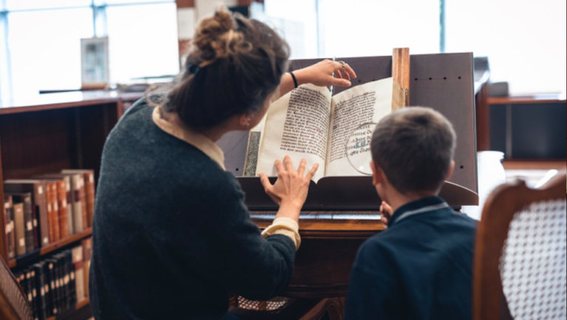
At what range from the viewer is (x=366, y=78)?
1557mm

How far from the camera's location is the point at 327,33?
704cm

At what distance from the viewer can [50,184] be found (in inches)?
100

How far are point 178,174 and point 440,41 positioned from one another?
20.2 ft

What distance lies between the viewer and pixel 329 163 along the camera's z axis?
140cm

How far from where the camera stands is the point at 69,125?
3.04m

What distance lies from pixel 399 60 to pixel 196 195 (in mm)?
740

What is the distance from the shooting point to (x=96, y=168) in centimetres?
304

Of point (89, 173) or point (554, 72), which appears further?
point (554, 72)

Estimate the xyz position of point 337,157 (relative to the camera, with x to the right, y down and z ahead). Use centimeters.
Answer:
(13, -1, 140)

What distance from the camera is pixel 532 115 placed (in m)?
6.16

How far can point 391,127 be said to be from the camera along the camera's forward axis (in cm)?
104

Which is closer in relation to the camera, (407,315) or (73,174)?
(407,315)

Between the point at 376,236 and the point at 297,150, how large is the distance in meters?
0.43

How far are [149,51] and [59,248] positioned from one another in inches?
188

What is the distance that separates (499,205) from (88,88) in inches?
156

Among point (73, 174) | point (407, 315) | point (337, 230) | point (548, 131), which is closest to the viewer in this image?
point (407, 315)

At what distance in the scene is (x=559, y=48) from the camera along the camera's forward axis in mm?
6547

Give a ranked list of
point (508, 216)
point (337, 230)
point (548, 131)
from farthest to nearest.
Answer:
point (548, 131), point (337, 230), point (508, 216)

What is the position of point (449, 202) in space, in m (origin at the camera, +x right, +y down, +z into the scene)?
(0.39, 0.10, 1.37)

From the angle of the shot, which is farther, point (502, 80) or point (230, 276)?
point (502, 80)

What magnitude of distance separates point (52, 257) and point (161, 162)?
5.82ft

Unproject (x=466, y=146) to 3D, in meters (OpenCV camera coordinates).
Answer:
(0.45, -0.03, 1.44)
